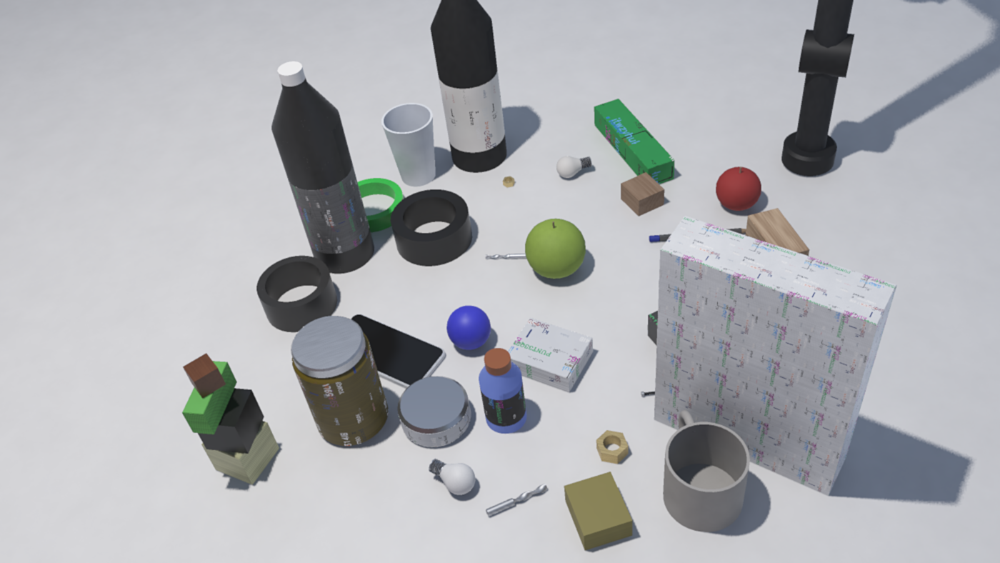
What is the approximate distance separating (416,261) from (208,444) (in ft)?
1.31

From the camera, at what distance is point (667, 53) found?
1.64 metres

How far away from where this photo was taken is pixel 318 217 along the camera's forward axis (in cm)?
125.2

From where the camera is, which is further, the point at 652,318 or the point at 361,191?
the point at 361,191

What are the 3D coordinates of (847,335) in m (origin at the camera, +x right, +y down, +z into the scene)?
(0.312, 0.048, 0.841)

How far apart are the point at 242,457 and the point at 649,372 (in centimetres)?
49.2

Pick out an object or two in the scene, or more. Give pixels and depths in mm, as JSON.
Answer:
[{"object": "mug", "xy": [705, 468], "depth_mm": 1045}, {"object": "can", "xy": [434, 411], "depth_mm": 1098}]

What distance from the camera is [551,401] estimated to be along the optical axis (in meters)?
1.14

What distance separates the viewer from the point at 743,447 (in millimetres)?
972

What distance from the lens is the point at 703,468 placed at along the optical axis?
1.04 m

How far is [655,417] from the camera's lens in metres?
1.10

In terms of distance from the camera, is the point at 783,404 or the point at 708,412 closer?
the point at 783,404

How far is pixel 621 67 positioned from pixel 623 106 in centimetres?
17.3

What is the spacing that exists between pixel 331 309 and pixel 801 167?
2.318 ft

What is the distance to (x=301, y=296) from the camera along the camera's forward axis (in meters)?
1.30

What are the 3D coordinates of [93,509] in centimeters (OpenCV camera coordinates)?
(-47.3, 26.6, 108.9)

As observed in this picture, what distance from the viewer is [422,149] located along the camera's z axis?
1.40 meters

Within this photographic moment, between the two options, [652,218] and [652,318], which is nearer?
[652,318]
